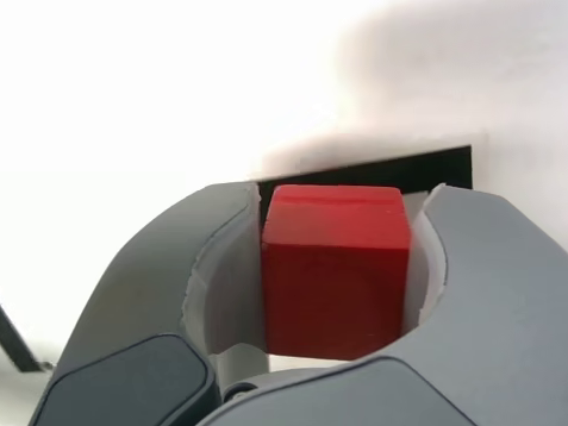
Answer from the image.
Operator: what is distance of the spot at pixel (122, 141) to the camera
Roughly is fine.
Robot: roughly 21 centimeters
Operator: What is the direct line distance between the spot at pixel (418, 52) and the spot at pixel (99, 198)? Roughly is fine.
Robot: roughly 16 centimeters
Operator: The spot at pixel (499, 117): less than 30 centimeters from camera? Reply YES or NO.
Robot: YES
